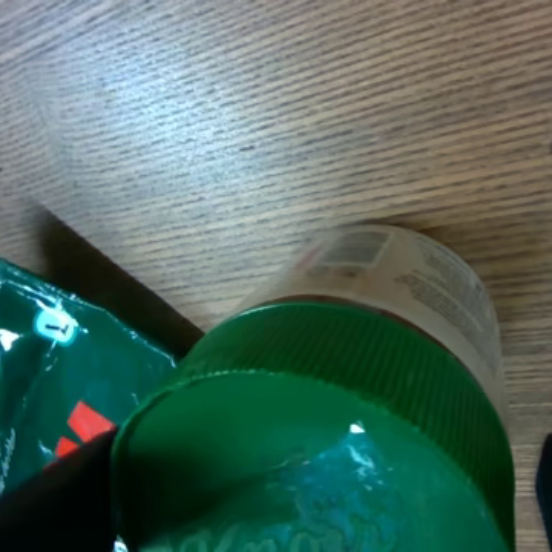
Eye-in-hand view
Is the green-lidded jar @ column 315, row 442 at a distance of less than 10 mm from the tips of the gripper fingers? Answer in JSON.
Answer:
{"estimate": false}
